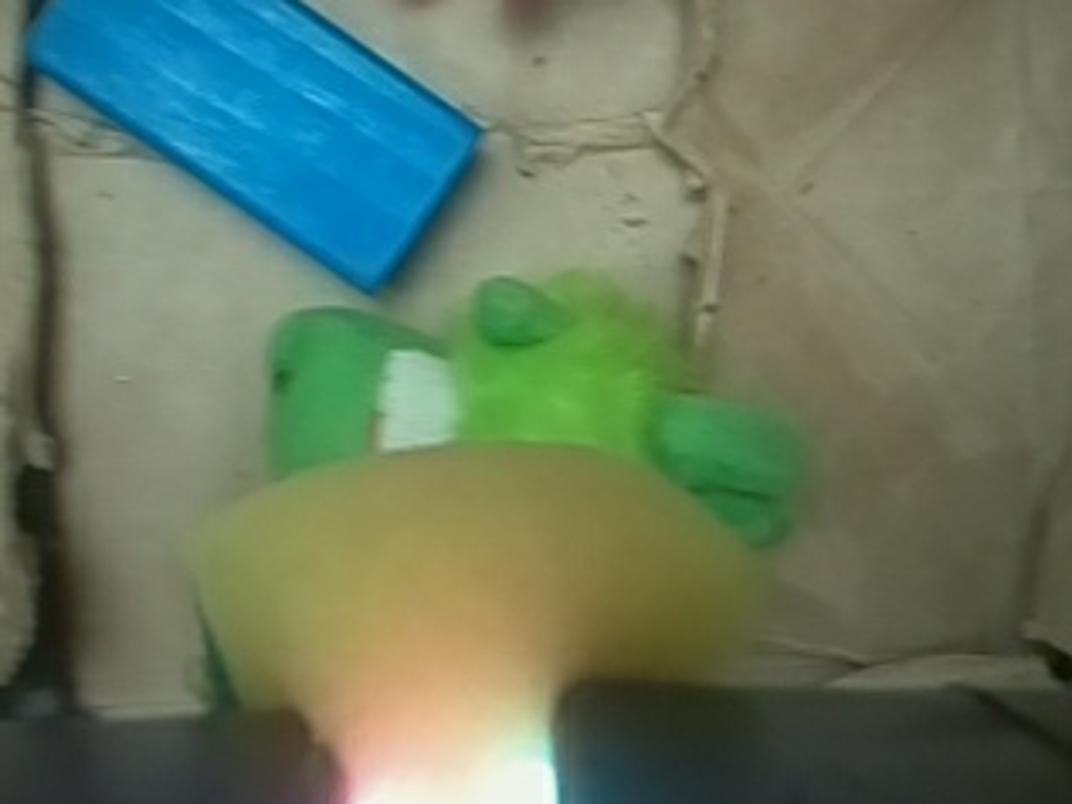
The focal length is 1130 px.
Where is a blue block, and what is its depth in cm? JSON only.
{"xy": [171, 39], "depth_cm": 16.2}
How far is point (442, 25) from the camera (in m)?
0.176
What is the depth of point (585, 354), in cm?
15.0
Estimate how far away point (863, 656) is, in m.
0.178
